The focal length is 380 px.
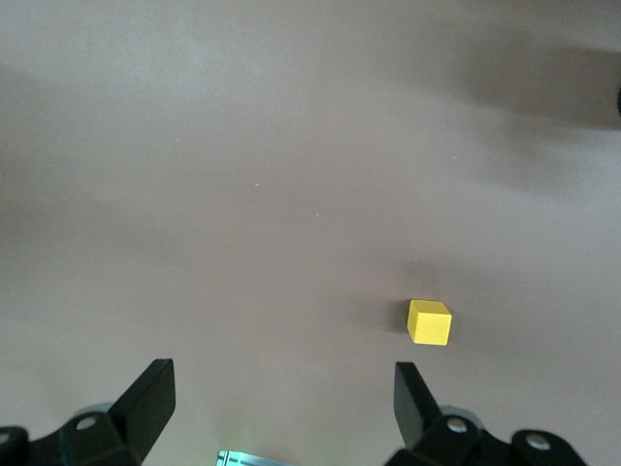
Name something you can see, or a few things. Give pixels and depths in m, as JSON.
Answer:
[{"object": "yellow block", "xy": [430, 321], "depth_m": 0.546}]

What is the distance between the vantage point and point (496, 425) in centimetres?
63.9

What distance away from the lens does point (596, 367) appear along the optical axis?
1.991 ft

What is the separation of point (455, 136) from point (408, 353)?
348 millimetres

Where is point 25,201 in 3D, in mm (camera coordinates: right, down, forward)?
(-445, -51, 575)

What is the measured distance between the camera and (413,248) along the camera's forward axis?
57.1 centimetres

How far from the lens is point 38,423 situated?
0.673 metres

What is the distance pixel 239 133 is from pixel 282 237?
16.5 centimetres

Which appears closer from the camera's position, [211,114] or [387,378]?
[211,114]

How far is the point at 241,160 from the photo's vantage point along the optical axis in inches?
21.62

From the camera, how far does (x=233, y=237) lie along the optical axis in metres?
0.577

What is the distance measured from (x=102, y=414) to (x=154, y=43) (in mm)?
537

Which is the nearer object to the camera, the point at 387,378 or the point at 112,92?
the point at 112,92

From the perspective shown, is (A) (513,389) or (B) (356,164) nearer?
(B) (356,164)

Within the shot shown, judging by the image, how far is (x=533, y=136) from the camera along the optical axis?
1.727 feet

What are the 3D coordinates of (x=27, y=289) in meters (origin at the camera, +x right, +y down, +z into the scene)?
(-0.469, 0.091, 0.611)

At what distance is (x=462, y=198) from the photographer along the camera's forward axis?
0.550 meters

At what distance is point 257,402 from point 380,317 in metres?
0.261
